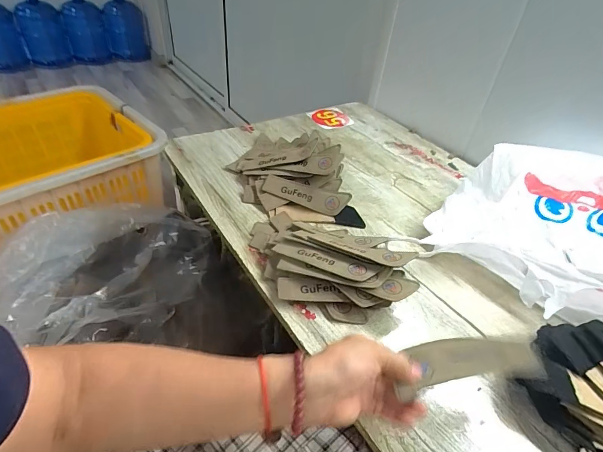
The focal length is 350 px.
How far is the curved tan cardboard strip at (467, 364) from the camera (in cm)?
35.1
